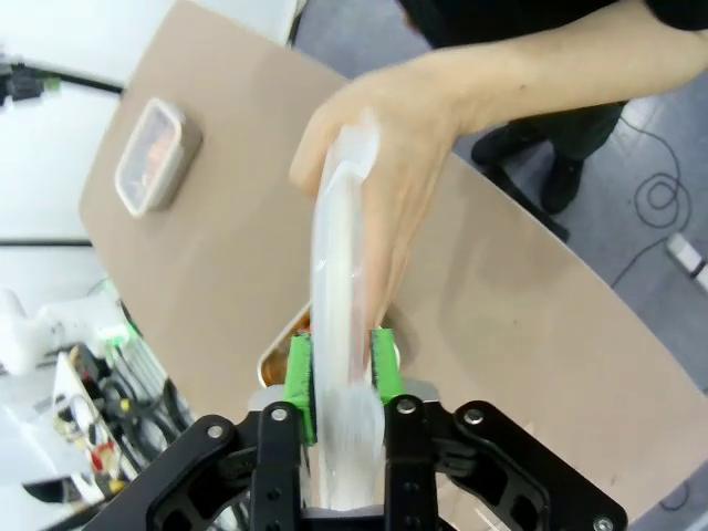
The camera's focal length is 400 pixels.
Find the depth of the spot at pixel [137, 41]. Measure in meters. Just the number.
1.062

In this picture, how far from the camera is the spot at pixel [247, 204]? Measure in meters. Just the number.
0.574

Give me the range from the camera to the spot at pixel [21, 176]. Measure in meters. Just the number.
1.022

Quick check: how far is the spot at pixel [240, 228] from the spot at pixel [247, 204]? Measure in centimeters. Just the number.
3.8

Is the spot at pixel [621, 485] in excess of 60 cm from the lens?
Nope.

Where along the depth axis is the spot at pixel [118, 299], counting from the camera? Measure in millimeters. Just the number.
958

